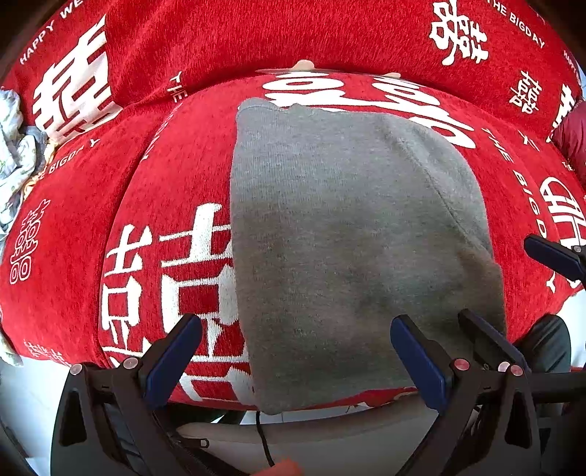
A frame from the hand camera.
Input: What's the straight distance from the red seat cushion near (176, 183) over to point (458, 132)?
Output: 0.415m
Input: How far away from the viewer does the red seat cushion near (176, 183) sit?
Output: 0.220m
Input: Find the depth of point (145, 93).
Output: 0.323m
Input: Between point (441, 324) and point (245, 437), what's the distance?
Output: 0.224m
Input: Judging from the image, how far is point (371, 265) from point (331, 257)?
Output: 0.025m
